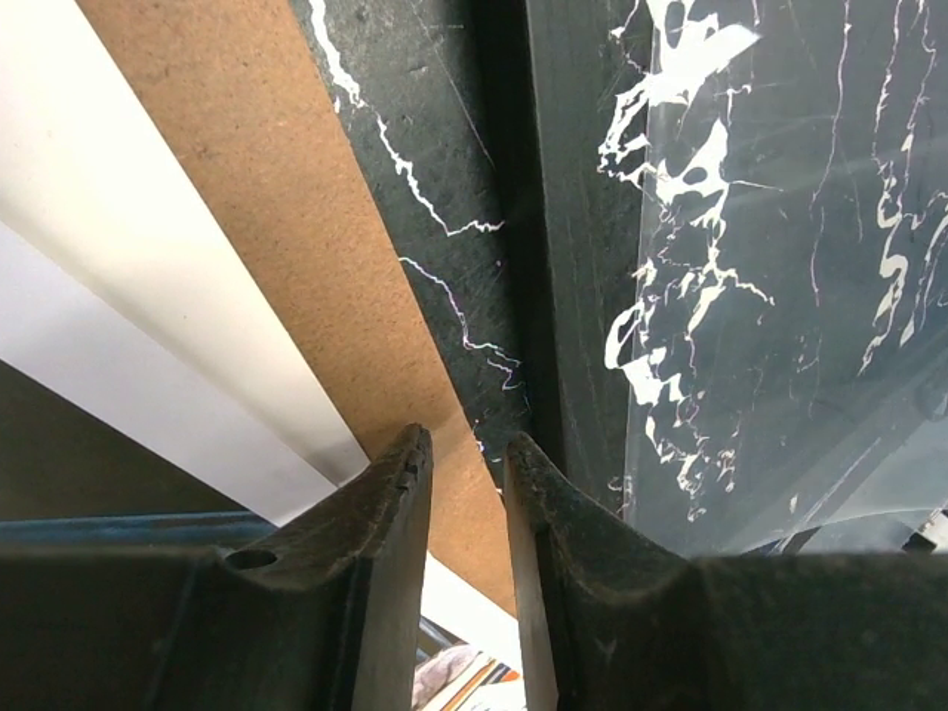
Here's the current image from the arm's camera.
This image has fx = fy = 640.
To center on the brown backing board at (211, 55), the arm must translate left.
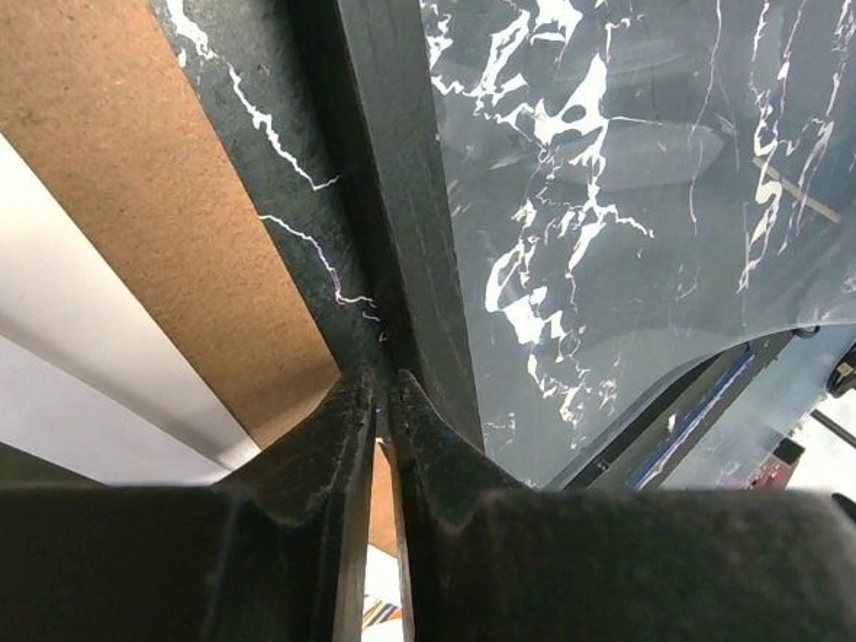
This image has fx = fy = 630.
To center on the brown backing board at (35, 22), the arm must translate left.
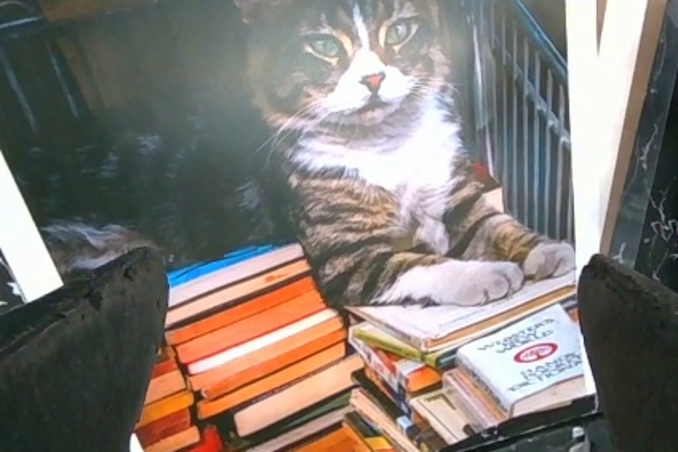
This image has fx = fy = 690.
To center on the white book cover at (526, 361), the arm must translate right.
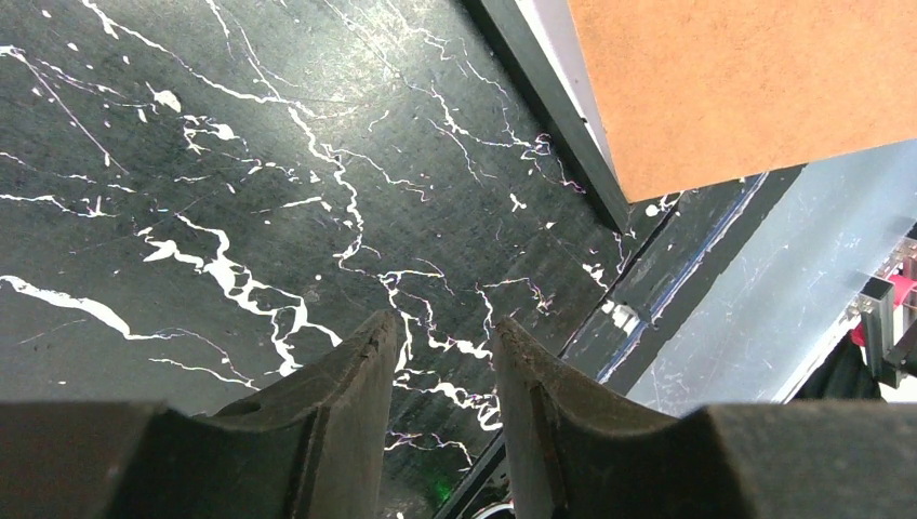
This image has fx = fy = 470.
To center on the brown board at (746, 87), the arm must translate right.
